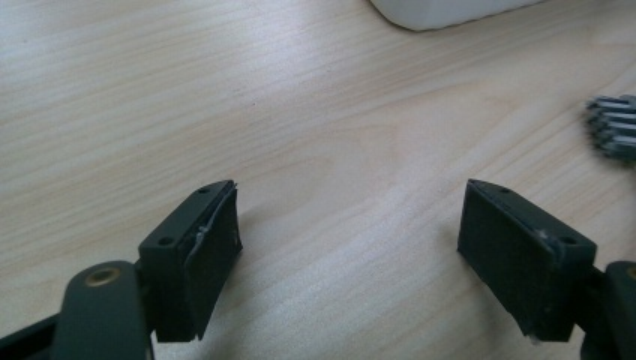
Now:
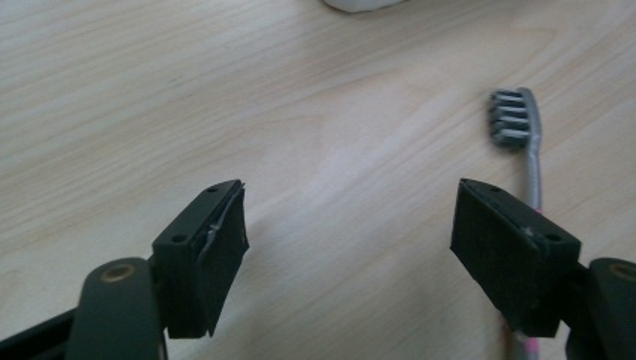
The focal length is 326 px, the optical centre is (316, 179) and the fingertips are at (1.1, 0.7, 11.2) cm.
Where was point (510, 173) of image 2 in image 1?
[628, 189]
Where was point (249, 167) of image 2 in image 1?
[318, 176]
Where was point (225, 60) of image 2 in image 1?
[290, 73]
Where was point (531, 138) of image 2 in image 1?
out of view
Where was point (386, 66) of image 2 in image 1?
[460, 79]
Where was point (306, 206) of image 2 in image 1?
[383, 218]
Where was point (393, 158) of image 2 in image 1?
[481, 170]
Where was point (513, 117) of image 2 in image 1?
[625, 123]
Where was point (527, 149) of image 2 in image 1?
out of view
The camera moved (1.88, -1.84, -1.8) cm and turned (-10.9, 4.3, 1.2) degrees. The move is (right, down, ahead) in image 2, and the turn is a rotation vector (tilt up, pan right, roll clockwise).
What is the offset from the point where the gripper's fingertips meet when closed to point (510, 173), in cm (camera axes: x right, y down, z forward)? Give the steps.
Match in image 1: (628, 189)
Lens distortion: small
With the camera's turn undone = (628, 189) rotated by (10.9, -4.3, -1.2) degrees = (587, 122)
Shift in x = 587 − 510 = 77 px
Pixels from centre = 587 − 316 = 271 px
Depth = (focal length × move right − pixels from centre × move ahead) / shift = (326 × 1.88 − 271 × (-1.8)) / 77 = (612.88 − (-487.8)) / 77 = 1100.68 / 77 = 14.3 cm
Right of the camera = (x − centre x) × depth / focal length = (510 − 316) × 14.3 / 326 = 8.5 cm
Down from the camera = (y − centre y) × depth / focal length = (173 − 179) × 14.3 / 326 = -0.3 cm
From the fingertips = (right, down, depth) − fingertips = (8.5, -0.3, 14.3) − (1.1, 0.7, 11.2) = (7.4, -1.0, 3.1) cm
Would the fingertips close on that exact spot? no
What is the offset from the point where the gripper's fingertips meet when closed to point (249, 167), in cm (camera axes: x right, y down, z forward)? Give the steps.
Match in image 1: (318, 176)
Lens distortion: small
With the camera's turn undone = (318, 176) rotated by (10.9, -4.3, -1.2) degrees = (292, 113)
Shift in y = 113 − 167 = -54 px
Pixels from centre = 113 − 179 = -66 px
Depth = (focal length × move down − pixels from centre × move ahead) / shift = (326 × (-1.84) − (-66) × (-1.8)) / (-54) = (-599.84 − 118.8) / (-54) = -718.64 / (-54) = 13.3 cm
Right of the camera = (x − centre x) × depth / focal length = (249 − 316) × 13.3 / 326 = -2.7 cm
Down from the camera = (y − centre y) × depth / focal length = (167 − 179) × 13.3 / 326 = -0.5 cm
From the fingertips = (right, down, depth) − fingertips = (-2.7, -0.5, 13.3) − (1.1, 0.7, 11.2) = (-3.8, -1.2, 2.1) cm
Would the fingertips close on that exact spot? no
